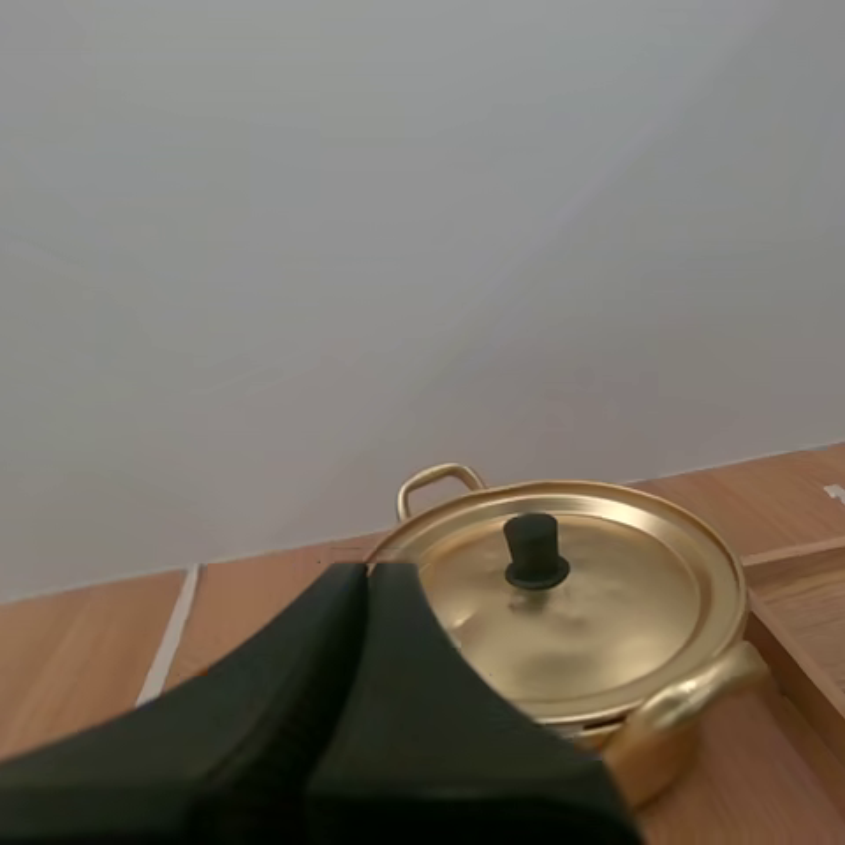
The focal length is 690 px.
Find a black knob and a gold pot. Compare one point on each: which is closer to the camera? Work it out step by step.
Black knob: pixel (536, 567), depth ≈ 29.0 cm
Gold pot: pixel (611, 634), depth ≈ 26.3 cm
Comparison: 26.3 < 29.0
Closer: gold pot
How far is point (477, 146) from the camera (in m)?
0.43
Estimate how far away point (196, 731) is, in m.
0.06
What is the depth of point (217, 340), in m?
0.45
